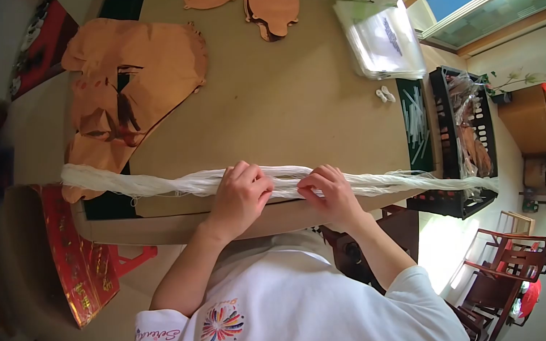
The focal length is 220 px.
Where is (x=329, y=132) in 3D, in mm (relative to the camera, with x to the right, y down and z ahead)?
(110, -74, 423)

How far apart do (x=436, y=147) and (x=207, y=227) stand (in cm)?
57.7

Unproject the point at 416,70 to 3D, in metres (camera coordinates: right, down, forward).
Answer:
(0.358, -0.250, 0.431)

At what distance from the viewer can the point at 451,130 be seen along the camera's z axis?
0.46 meters

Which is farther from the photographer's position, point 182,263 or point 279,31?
point 279,31

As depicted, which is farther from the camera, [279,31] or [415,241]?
[415,241]

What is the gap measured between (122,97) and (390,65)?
0.58 m

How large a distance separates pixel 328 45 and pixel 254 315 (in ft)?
1.68

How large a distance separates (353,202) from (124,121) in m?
0.43

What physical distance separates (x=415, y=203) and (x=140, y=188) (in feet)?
2.65

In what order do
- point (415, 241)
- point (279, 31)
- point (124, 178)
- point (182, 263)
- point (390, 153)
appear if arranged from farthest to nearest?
1. point (415, 241)
2. point (390, 153)
3. point (279, 31)
4. point (124, 178)
5. point (182, 263)

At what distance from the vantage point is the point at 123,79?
343 millimetres

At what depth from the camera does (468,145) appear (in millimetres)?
570

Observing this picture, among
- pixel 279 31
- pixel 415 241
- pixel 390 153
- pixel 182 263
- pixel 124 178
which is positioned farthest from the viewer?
pixel 415 241

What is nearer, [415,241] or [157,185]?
[157,185]

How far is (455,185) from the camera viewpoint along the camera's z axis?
422 mm

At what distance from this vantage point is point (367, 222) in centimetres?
34.1

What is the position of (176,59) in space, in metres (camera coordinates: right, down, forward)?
(-0.183, -0.203, 0.348)

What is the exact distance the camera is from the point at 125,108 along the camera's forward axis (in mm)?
343

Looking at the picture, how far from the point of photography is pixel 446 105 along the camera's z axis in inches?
18.06

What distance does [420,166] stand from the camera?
1.549ft

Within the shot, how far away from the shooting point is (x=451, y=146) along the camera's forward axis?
0.47 metres

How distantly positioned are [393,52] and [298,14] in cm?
24.5
